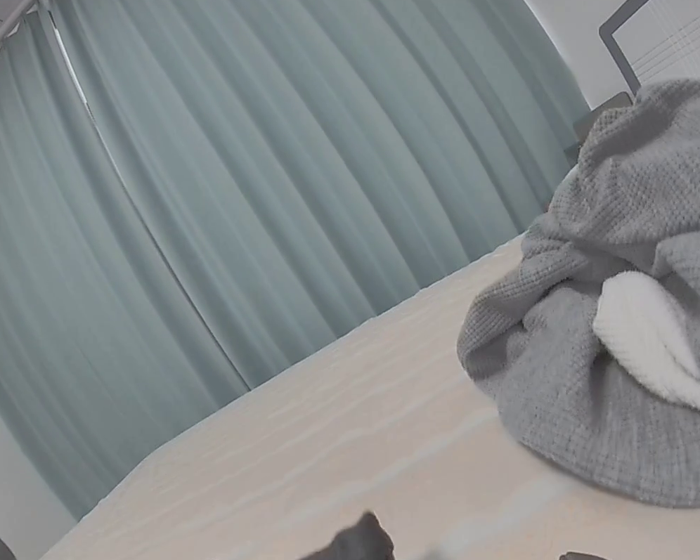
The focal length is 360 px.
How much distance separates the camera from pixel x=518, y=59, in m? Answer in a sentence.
Pixel x=518, y=59 is at a depth of 1.332 m.

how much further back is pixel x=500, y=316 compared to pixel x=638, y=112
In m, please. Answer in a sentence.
The extra depth of pixel x=500, y=316 over pixel x=638, y=112 is 0.071 m.

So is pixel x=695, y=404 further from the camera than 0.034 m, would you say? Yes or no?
yes

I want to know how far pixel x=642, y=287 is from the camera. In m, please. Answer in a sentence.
The camera depth at pixel x=642, y=287 is 0.116 m.

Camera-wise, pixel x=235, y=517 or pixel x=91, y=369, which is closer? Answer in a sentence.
Between pixel x=235, y=517 and pixel x=91, y=369, the one more in the foreground is pixel x=235, y=517.

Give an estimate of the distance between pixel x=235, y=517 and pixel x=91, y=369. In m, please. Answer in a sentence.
Measured in 3D, the distance from pixel x=235, y=517 to pixel x=91, y=369 is 1.740 m.

